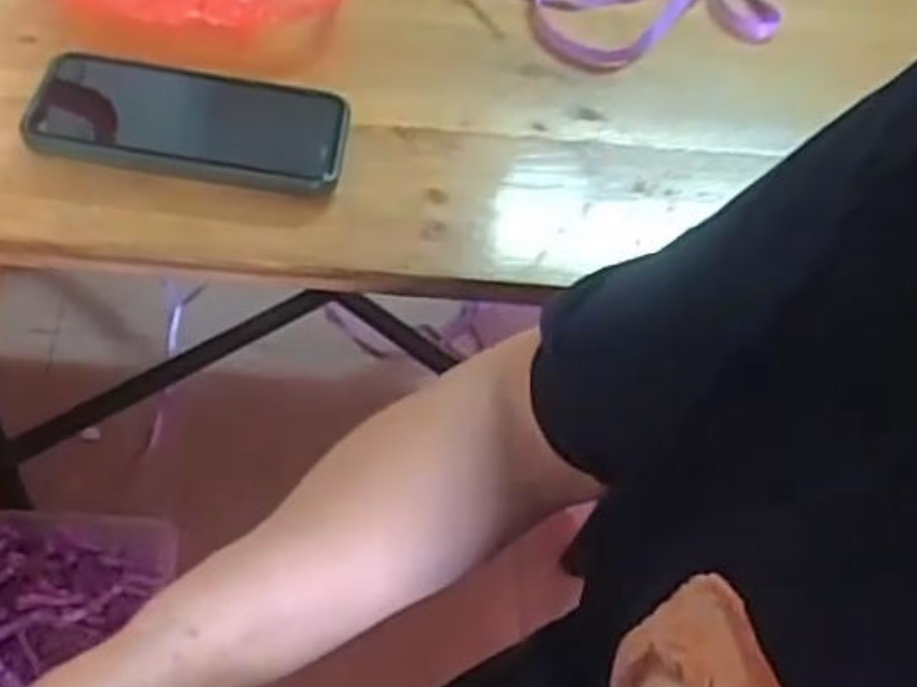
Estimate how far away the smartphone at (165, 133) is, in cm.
53.4
